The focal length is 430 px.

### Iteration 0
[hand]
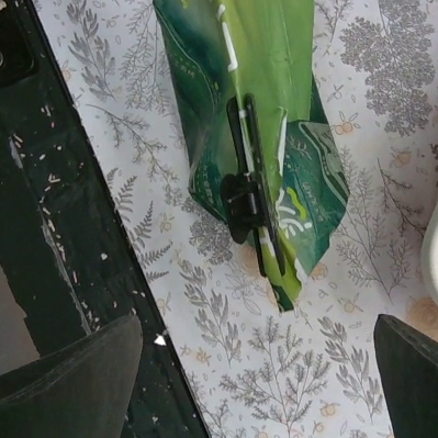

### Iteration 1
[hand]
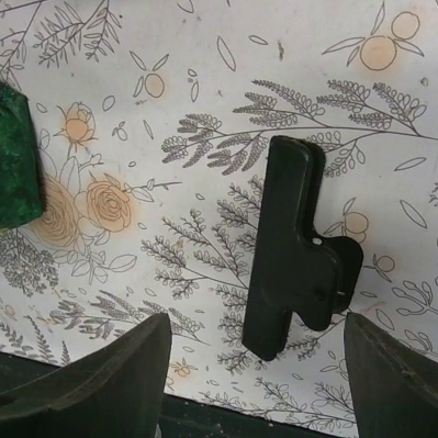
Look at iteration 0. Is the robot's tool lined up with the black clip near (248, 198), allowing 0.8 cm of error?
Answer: no
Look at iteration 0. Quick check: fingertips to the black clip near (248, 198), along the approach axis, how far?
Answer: Estimated 8.6 cm.
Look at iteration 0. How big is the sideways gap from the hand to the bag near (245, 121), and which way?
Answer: Looks like 0.7 cm left.
